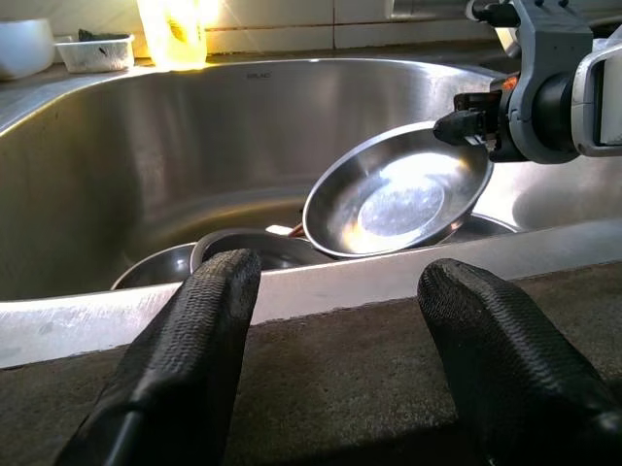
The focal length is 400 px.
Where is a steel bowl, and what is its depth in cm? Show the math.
Pixel: (404, 188)
Edge pixels: (305, 207), (491, 170)
Size in pixels = sqrt((491 - 305)^2 + (207 - 170)^2) = 190 px
True size: about 15.3 cm
Depth = focal length * true size / size in pixels = 400 * 15.3 / 190 = 32.2 cm
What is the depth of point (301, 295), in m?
0.121
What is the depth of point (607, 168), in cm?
28.2
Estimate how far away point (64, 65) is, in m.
0.495
